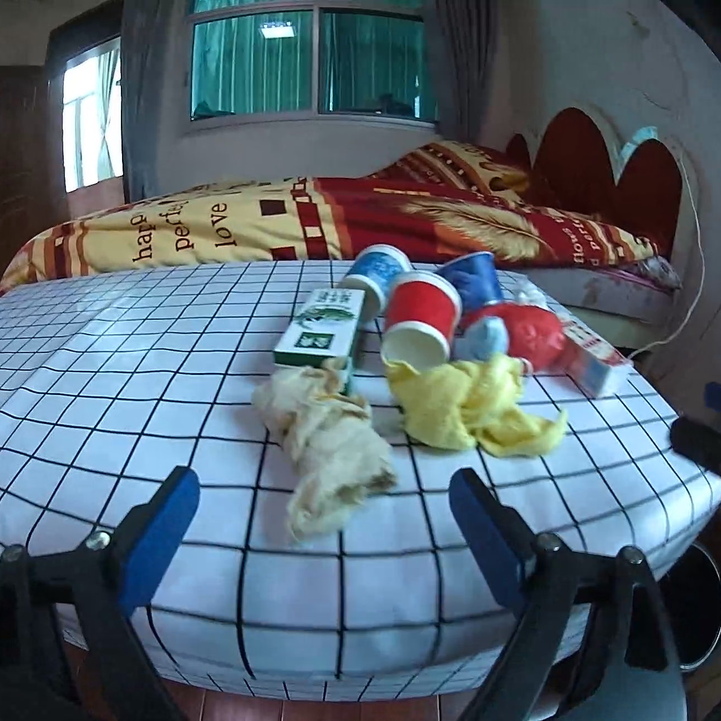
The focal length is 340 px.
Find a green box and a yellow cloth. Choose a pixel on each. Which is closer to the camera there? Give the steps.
Green box: pixel (323, 330), depth ~ 25.7 cm
Yellow cloth: pixel (470, 411), depth ~ 18.1 cm
Depths: 18.1 < 25.7
Closer to the camera: yellow cloth
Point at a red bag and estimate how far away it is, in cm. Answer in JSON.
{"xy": [533, 333], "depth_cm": 25.0}
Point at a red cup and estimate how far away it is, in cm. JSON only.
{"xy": [422, 322], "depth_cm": 23.7}
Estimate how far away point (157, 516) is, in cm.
8.2
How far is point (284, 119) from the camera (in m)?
1.563
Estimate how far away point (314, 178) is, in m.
1.210
